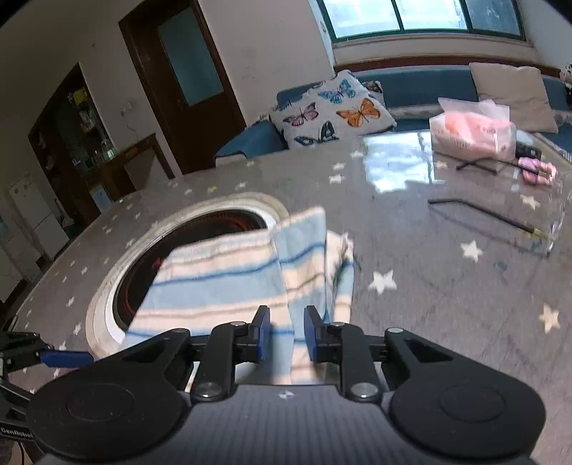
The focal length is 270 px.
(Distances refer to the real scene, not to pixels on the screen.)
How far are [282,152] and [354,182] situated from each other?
0.25m

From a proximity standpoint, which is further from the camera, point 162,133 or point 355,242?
point 162,133

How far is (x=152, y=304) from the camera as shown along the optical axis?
0.24 meters

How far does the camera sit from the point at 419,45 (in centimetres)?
156.1

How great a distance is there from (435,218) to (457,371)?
0.732 feet

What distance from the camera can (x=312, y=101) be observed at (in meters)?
1.40

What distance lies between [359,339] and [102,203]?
4.89m

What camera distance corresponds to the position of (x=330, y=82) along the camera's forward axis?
1392 millimetres

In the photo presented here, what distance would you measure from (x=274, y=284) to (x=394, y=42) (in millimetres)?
2469

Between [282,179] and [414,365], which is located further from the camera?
[282,179]

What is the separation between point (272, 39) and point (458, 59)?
1.46 meters

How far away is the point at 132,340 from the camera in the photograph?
205 mm

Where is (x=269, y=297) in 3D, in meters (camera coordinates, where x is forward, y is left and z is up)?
(0.188, 0.011, -0.035)

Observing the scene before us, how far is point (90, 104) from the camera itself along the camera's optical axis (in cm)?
217.9

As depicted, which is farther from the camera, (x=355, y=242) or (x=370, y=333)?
(x=355, y=242)

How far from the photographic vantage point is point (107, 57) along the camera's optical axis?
1707 mm

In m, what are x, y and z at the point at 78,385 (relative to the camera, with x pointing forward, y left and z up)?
(0.045, 0.053, -0.035)

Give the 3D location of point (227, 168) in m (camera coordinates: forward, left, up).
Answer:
(0.587, 0.133, 0.184)

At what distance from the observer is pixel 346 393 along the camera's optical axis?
55mm

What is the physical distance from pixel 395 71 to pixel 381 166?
1527 mm

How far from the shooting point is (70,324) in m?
0.30

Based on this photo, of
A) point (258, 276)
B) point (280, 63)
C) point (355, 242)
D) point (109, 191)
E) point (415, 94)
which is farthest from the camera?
point (109, 191)

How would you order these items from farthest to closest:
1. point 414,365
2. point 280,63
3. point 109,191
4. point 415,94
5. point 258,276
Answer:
1. point 109,191
2. point 280,63
3. point 415,94
4. point 258,276
5. point 414,365
